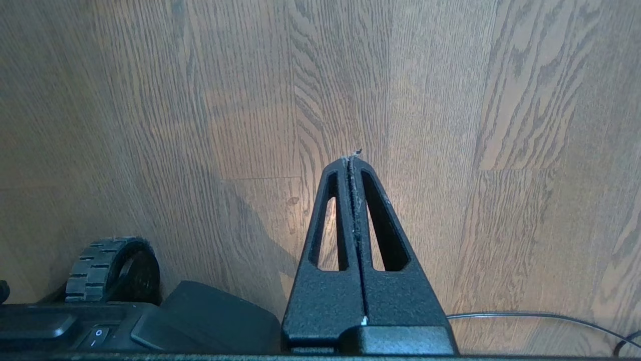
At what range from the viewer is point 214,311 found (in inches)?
19.81

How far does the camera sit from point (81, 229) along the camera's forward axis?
0.522 m

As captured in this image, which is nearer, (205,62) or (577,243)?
(205,62)

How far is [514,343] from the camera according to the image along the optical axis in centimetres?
60.4

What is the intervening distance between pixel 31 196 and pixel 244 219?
0.340m

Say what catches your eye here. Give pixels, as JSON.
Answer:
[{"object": "thin cable", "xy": [526, 314]}]

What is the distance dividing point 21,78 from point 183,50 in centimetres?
22.9

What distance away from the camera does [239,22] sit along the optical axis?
1.287 ft

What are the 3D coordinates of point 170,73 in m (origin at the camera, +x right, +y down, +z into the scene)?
(-0.202, -0.142, 0.419)

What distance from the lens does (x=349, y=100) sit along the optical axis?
425mm

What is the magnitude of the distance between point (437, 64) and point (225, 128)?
29.4 cm

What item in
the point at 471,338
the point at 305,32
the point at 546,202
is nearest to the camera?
the point at 305,32

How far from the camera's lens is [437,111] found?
426mm

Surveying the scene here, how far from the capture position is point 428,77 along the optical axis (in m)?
0.409

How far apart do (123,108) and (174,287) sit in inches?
12.52

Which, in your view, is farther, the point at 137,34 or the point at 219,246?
the point at 219,246

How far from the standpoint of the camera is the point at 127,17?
0.393 metres

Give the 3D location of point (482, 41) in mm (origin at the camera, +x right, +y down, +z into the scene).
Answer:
(195, -172, 389)
